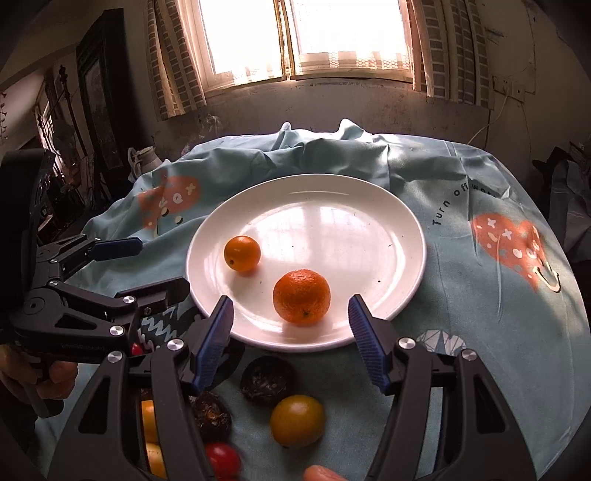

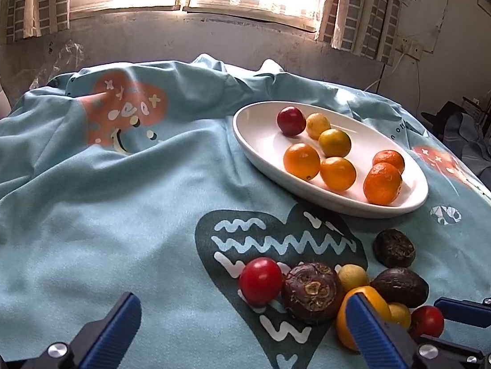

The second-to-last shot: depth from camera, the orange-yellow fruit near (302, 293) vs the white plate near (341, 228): closer
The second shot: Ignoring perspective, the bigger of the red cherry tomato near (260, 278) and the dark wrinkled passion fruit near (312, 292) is the dark wrinkled passion fruit.
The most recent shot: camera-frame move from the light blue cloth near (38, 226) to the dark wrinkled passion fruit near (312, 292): 8.4 in to the right, 1.6 in down and 0.5 in back
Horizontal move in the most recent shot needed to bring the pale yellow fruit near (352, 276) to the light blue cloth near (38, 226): left.
